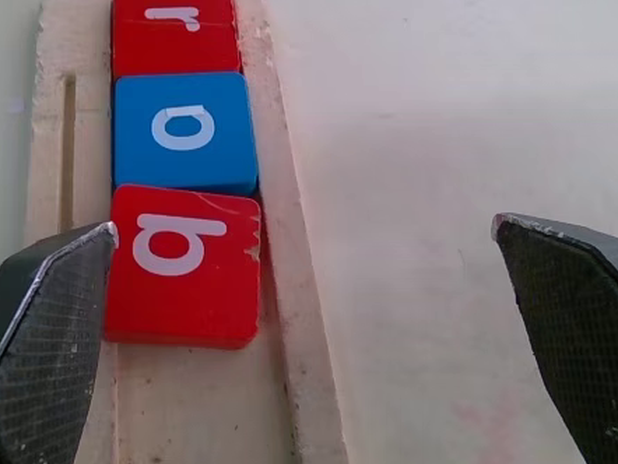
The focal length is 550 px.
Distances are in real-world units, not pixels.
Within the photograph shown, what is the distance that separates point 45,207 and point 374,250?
73 mm

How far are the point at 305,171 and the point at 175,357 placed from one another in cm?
5.2

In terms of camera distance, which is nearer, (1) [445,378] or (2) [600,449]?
(2) [600,449]

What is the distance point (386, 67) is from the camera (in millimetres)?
148

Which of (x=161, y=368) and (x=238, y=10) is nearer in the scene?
(x=161, y=368)

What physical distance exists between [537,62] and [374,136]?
0.180 ft

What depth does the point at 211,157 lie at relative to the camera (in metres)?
0.118

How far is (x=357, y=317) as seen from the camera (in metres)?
0.119

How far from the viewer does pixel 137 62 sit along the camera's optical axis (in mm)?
126

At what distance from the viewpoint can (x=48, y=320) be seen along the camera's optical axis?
2.63 inches

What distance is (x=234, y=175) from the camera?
117 mm

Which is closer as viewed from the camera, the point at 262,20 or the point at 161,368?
the point at 161,368

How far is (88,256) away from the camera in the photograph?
0.272 feet

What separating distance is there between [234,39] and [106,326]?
75 mm

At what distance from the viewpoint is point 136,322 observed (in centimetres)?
10.1

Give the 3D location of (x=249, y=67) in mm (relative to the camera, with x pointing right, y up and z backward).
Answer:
(-15, 41, -135)

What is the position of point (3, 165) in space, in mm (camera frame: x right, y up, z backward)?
(-72, 16, -124)

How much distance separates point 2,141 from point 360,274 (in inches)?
3.56

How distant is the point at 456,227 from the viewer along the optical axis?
131 millimetres

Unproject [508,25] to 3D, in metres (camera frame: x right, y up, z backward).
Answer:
(0.057, 0.059, -0.160)

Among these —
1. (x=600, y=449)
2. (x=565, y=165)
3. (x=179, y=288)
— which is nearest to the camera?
(x=600, y=449)

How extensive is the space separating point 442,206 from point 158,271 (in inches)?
2.67

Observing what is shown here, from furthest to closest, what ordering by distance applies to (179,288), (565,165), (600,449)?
(565,165), (179,288), (600,449)
